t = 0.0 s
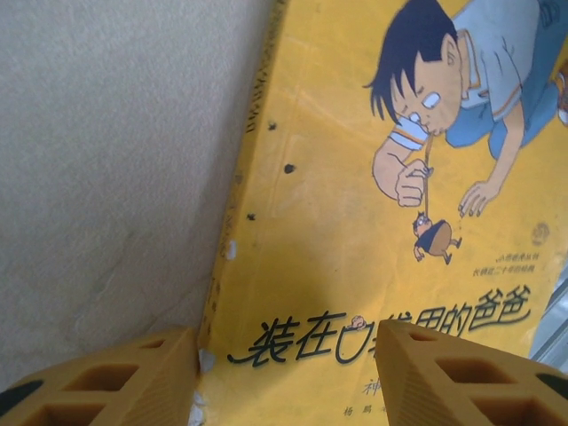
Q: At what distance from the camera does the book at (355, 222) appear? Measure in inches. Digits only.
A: 4
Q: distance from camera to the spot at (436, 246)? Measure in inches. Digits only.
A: 5
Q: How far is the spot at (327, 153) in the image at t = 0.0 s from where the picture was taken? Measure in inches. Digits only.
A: 4
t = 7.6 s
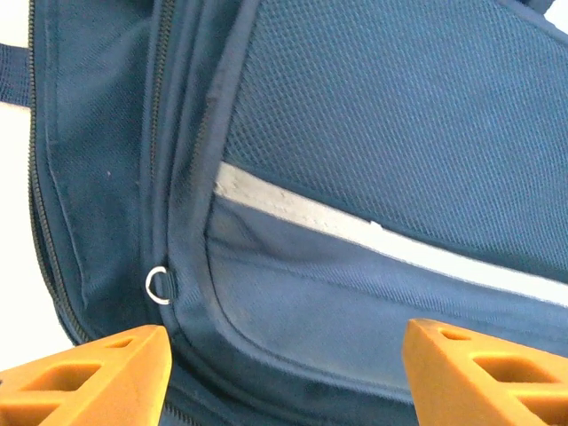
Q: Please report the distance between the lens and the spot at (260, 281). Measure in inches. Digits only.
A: 4
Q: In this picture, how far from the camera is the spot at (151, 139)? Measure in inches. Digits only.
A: 4
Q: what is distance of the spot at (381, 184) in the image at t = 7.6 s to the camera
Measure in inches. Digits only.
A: 5
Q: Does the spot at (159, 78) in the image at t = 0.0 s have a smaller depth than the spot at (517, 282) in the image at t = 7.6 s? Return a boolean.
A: True
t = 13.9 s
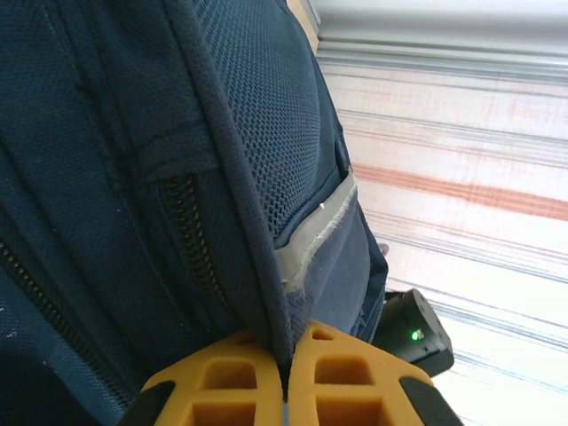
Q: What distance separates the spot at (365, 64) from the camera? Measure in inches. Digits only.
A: 28
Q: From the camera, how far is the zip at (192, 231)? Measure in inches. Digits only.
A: 3
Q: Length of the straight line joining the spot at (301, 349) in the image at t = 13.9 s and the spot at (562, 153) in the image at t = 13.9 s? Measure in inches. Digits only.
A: 28
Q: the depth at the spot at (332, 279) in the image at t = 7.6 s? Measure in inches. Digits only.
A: 5
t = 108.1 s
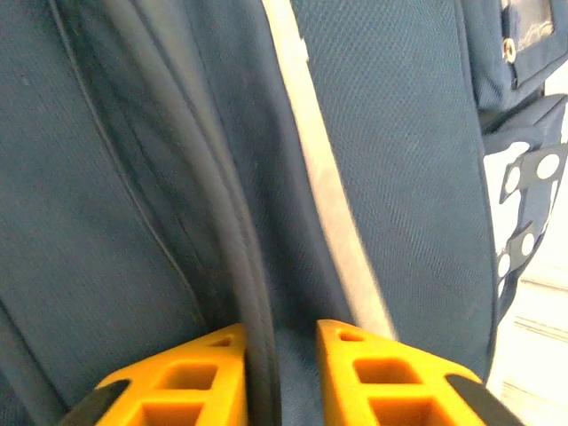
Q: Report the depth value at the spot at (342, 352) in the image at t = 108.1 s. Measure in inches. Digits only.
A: 3
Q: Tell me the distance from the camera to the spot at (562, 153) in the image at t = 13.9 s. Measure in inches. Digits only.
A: 23
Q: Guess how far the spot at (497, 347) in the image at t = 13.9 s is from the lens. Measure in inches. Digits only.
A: 24
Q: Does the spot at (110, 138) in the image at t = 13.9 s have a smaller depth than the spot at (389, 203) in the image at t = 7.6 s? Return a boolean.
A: True
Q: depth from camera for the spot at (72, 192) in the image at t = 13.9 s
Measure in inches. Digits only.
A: 3
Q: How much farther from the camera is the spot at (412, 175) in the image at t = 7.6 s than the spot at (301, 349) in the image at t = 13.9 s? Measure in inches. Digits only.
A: 2
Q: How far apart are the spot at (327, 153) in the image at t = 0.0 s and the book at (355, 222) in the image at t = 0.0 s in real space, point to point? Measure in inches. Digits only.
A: 1
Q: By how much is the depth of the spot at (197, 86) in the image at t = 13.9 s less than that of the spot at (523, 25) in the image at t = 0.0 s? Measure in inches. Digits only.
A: 2
